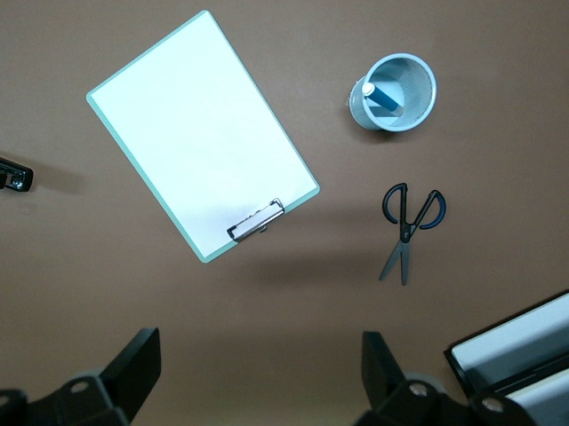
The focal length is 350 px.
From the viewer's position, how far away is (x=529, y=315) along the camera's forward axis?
54.8 centimetres

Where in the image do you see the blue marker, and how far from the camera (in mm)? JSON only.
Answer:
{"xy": [384, 98], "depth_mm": 442}

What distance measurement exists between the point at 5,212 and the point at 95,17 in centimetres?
33.3

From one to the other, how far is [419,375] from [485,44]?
1.751ft

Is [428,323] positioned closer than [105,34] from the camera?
No

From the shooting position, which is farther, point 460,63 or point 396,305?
point 396,305

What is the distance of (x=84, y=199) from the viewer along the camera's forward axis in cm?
53.6

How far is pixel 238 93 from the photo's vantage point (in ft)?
1.653

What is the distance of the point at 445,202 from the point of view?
531mm

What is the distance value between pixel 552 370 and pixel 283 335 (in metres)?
0.385

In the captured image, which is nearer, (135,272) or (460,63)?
(460,63)

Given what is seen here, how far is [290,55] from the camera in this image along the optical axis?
49.6cm

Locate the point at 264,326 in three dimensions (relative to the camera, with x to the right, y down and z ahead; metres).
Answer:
(-0.037, 0.186, 0.571)

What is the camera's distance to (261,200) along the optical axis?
53.1 cm

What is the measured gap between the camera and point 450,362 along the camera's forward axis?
568 millimetres

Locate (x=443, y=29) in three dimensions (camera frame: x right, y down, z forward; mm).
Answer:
(224, -265, 487)

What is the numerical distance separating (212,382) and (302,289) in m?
0.230

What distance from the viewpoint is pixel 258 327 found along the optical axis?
572mm
